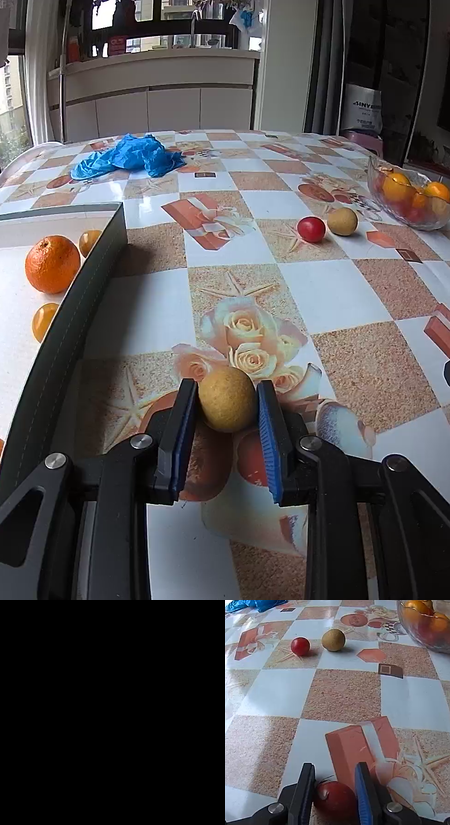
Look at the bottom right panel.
Quick check: width of the tan fruit seen at (334,639)?
[A] 49 millimeters [B] 27 millimeters [C] 91 millimeters
B
So how far away from us is the loose red tomato seen at (300,646) in this picture?
[A] 211 millimeters [B] 131 millimeters
A
distance camera the tan fruit seen at (334,639)
[A] 335 millimeters [B] 539 millimeters [C] 208 millimeters
C
